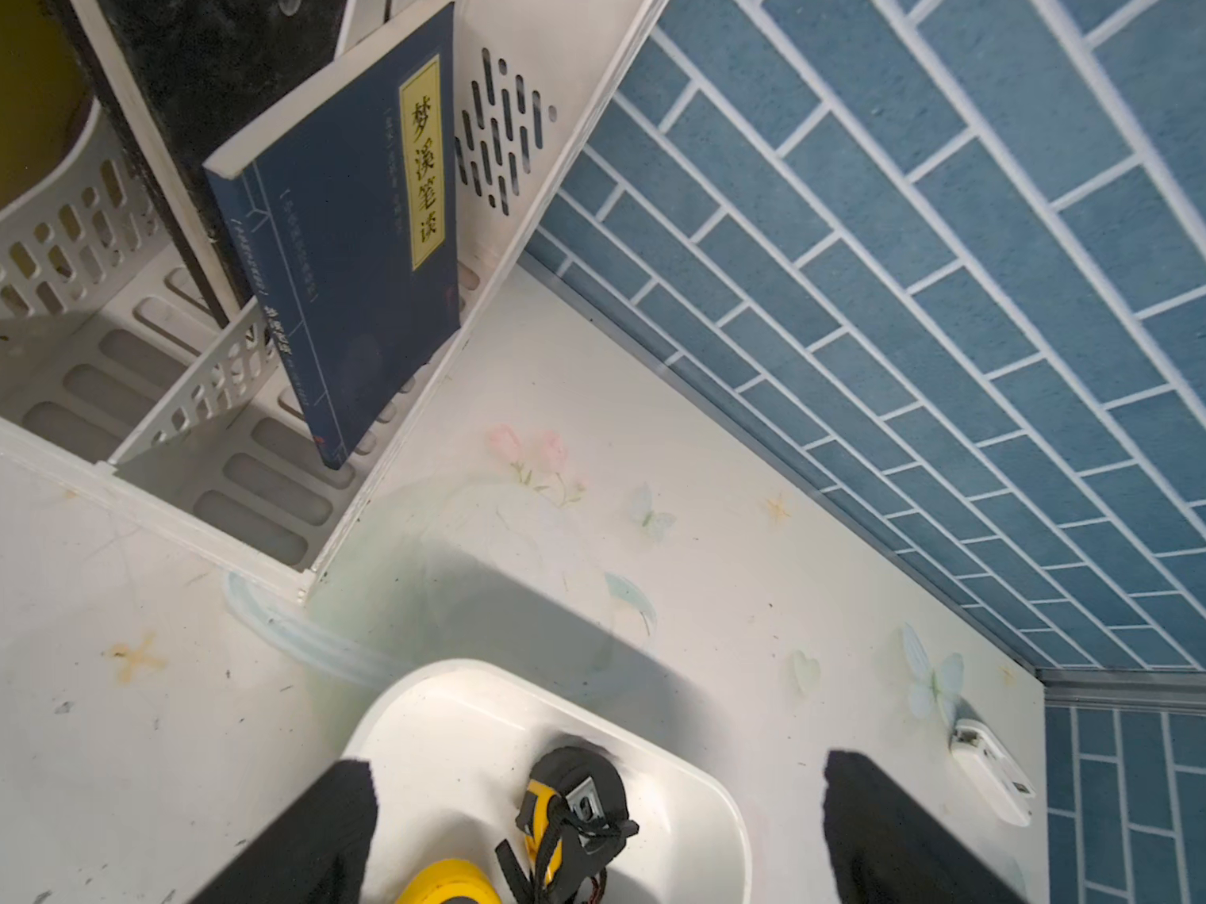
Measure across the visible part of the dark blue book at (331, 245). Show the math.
Physical size ≈ 18.8 cm
Edge pixels: (328, 65), (336, 467)
Apparent size = √((336 - 328)² + (467 - 65)²) = 402 px
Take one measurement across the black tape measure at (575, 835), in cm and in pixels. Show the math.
Physical size ≈ 6.2 cm
Edge pixels: (520, 811), (617, 854)
Apparent size = √((617 - 520)² + (854 - 811)²) = 106 px
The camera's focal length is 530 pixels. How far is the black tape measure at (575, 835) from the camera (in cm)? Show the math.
Depth = focal length × physical size / apparent size = 530 × 6.2 / 106 = 31.0 cm
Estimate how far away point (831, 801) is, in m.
0.090
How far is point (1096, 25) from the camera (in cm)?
23.2
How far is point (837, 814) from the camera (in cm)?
8.7
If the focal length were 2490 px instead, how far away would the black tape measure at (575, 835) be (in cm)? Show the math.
Depth = focal length × physical size / apparent size = 2490 × 6.2 / 106 = 145.6 cm
